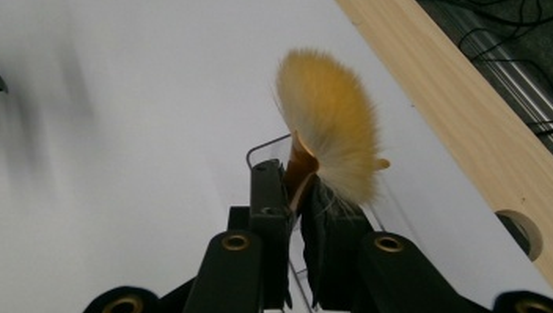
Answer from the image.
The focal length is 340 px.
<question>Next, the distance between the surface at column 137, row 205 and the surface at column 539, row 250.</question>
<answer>About 391 millimeters, straight-line.</answer>
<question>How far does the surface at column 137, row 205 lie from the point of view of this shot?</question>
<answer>The surface at column 137, row 205 sits about 329 millimeters away.</answer>
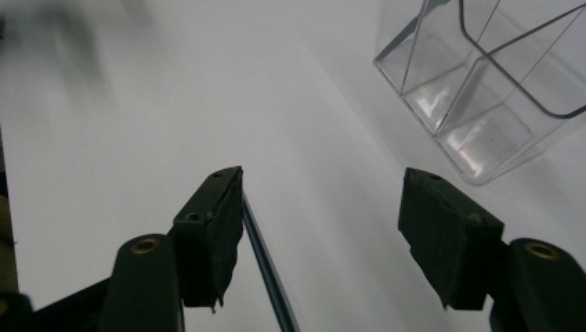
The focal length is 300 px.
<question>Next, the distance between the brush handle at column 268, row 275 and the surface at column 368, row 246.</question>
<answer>About 68 millimeters, straight-line.</answer>
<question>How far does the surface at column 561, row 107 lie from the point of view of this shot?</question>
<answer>The surface at column 561, row 107 sits about 205 millimeters away.</answer>
